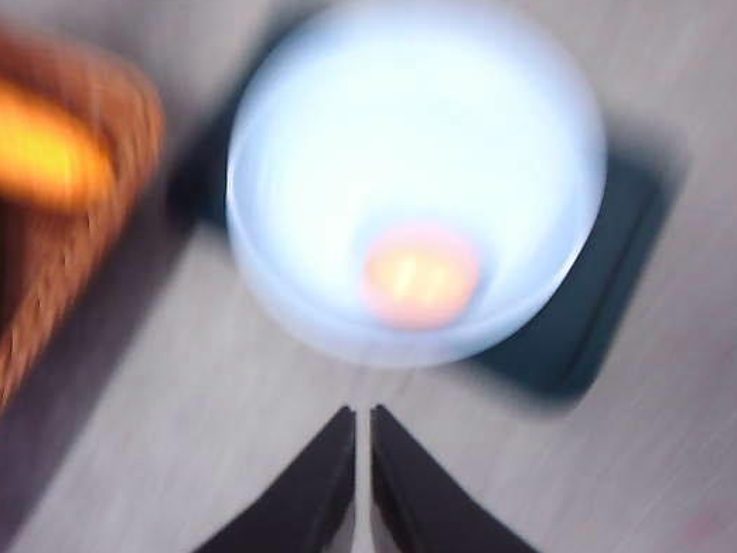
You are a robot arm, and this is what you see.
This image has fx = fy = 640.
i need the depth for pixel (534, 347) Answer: 345 mm.
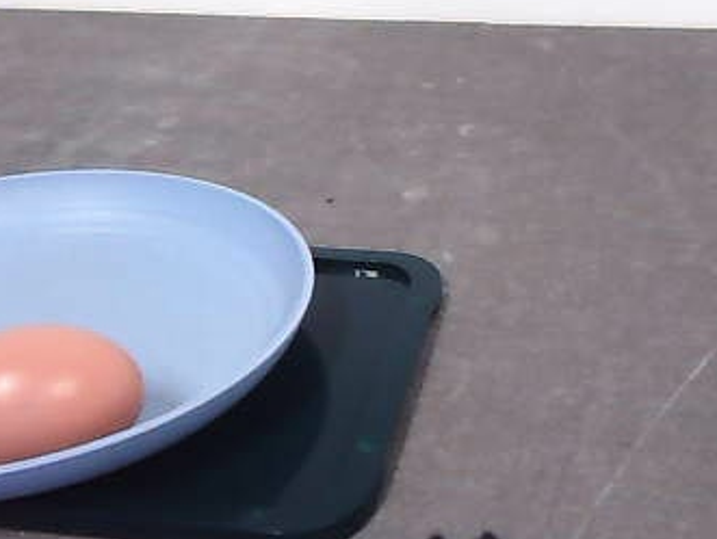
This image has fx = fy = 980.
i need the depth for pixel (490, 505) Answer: 290 mm.
